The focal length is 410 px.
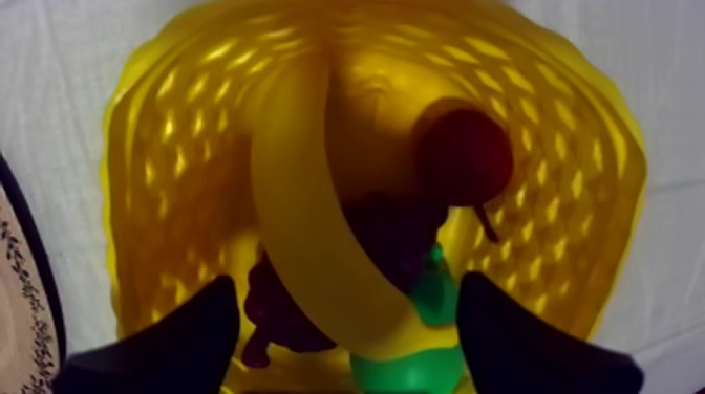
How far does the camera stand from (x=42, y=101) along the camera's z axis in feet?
0.582

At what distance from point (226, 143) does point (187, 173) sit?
2.3cm

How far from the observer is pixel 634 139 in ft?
0.376

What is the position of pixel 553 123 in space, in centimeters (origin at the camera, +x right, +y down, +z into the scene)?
(7.9, -3.2, 15.5)

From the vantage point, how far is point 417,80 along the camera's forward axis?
18.1 centimetres

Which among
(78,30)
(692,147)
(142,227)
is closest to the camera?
(142,227)

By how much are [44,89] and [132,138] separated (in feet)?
0.483

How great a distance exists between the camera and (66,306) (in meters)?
0.217

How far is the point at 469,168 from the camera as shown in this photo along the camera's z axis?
7.03 inches

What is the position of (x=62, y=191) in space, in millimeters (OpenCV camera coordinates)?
(-180, -5, 195)

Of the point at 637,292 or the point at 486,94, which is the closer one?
the point at 486,94

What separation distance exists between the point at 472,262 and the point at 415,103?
0.298 ft

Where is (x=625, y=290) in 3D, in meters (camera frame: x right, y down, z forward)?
(0.202, 0.071, 0.261)

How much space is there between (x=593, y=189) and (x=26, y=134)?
0.301 m

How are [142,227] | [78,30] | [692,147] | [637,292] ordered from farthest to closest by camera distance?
[637,292] > [692,147] > [78,30] > [142,227]

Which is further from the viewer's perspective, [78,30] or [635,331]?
[635,331]

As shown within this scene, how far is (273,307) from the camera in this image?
0.585 ft

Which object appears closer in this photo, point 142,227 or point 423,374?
point 142,227

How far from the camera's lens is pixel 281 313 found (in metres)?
0.179

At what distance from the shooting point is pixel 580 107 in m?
0.132

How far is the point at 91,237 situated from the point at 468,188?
215 mm

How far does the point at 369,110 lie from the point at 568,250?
110mm

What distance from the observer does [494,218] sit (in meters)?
0.204
